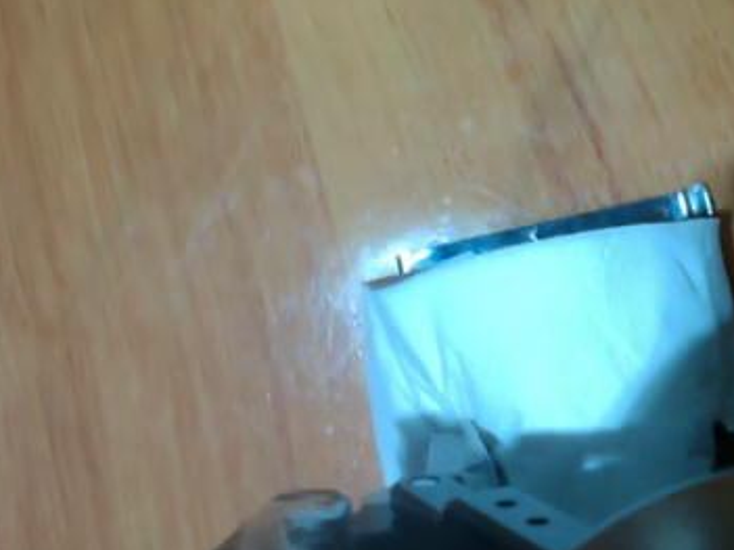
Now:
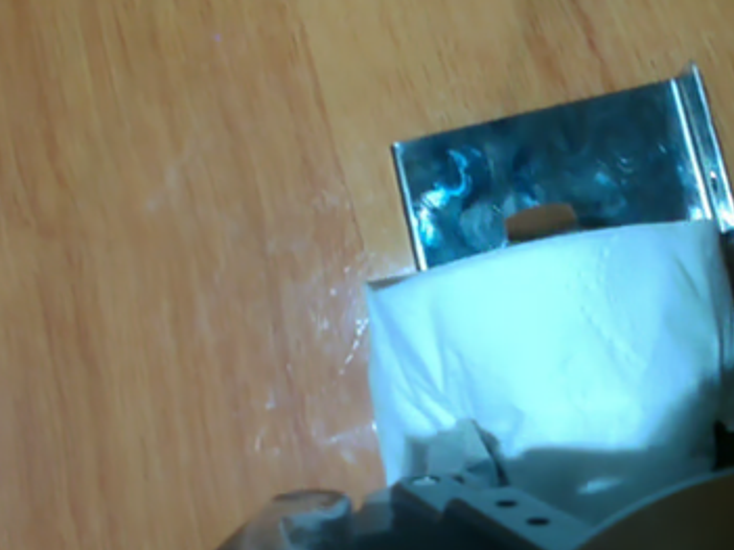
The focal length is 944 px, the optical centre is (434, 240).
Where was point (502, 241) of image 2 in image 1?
hidden
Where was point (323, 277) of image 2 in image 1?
[328, 383]
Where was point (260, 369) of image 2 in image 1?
[265, 475]
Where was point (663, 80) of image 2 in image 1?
[671, 192]
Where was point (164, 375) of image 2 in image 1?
[168, 479]
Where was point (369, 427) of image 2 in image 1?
hidden
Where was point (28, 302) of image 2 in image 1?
[29, 402]
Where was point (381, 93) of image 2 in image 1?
[387, 197]
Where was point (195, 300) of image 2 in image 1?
[199, 404]
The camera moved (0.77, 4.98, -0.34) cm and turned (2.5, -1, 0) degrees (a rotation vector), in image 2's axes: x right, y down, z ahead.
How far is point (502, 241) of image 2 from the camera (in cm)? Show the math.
In image 1: hidden, so can't triangulate
Depth ~ 30.9 cm
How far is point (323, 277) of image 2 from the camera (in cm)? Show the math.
In image 1: (328, 383)
Lens distortion: small
With the camera's turn undone = (328, 383) rotated by (-2.5, 1, 0) degrees = (344, 425)
Shift in y = 425 - 277 = 148 px
Pixels from centre = 425 - 240 = 185 px
Depth = (focal length * move down - pixels from centre * move ahead) / shift = (944 * 4.98 - 185 * (-0.34)) / 148 = (4701.12 - (-62.9)) / 148 = 4764.02 / 148 = 32.2 cm
